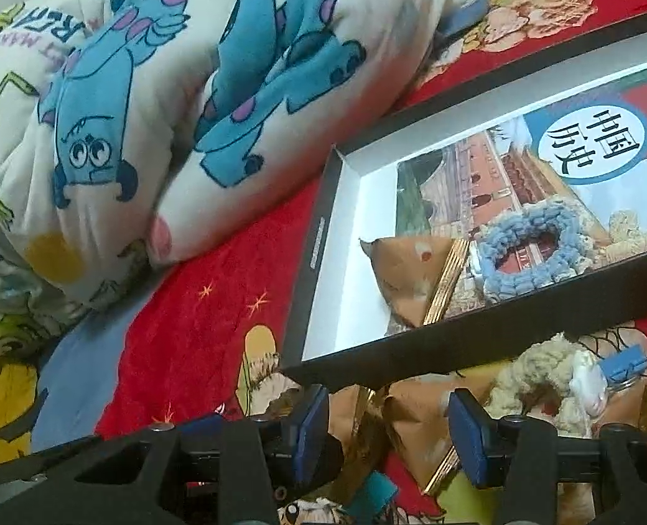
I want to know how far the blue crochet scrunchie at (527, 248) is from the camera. 0.224 metres
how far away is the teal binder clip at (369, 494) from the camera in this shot 0.195 metres
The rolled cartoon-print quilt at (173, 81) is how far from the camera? 0.430 metres
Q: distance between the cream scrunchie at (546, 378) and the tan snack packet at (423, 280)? 0.094 metres
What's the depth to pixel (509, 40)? 0.393 metres
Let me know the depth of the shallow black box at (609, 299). 0.157 metres
